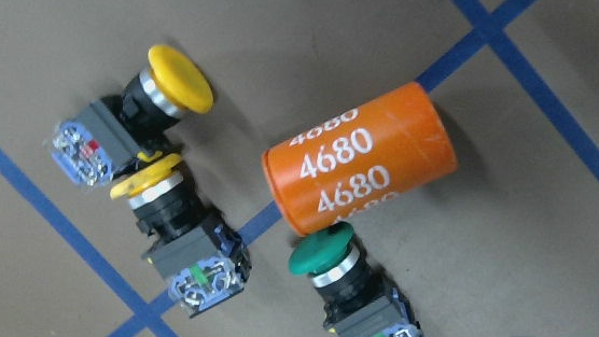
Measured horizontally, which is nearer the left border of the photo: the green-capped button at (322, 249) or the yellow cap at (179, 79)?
the yellow cap
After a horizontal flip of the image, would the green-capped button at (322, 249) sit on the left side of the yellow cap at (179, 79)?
yes
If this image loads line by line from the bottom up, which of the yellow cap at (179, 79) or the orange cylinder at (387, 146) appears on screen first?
the orange cylinder
